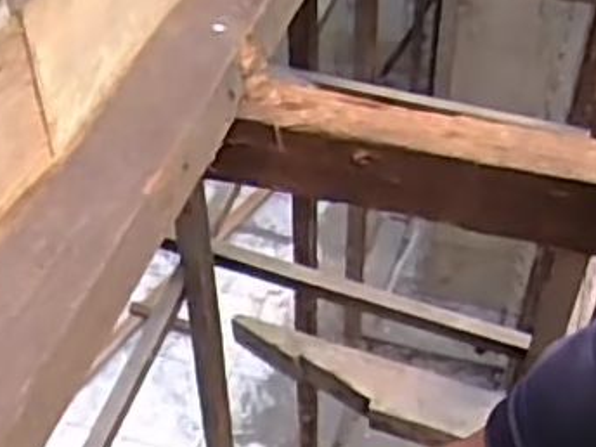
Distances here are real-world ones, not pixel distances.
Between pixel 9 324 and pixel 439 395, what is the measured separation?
1229 mm

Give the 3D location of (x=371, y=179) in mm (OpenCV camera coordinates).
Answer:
(55, -33, 740)

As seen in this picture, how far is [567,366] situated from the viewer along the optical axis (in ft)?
1.16

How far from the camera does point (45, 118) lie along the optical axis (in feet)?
1.97

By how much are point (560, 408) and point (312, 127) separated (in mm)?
425

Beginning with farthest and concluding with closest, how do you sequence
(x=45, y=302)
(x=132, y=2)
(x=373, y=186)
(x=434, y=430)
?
(x=434, y=430) → (x=373, y=186) → (x=132, y=2) → (x=45, y=302)

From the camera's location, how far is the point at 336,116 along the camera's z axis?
0.74 metres

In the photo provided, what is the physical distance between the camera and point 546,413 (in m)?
0.35

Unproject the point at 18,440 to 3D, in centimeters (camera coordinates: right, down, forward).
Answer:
(-13.8, 10.8, 49.7)

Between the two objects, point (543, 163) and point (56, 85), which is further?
point (543, 163)

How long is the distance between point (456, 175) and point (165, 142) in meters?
0.22

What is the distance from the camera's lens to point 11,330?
52.3 cm

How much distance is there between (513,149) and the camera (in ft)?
2.34

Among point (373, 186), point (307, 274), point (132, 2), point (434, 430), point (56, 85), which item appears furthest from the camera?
point (307, 274)

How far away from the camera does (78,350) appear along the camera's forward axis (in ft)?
1.75

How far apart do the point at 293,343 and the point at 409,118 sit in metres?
1.06

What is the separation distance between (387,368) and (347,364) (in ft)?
0.23

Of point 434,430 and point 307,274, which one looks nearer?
point 434,430

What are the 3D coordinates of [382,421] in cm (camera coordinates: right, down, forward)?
(14.2, 33.6, 167.3)

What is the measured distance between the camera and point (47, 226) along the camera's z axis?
57.7 cm

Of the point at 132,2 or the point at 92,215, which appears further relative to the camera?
the point at 132,2

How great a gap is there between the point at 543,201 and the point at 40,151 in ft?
1.14

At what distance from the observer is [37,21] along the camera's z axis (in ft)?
1.84
